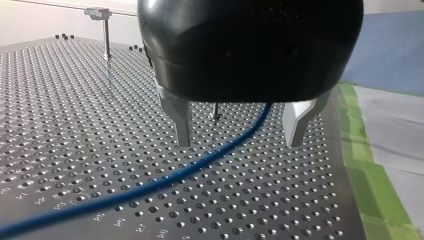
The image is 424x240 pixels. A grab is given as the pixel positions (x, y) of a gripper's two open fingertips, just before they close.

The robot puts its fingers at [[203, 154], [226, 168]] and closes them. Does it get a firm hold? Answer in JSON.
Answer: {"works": true}

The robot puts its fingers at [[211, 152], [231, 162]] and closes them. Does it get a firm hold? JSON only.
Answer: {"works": true}

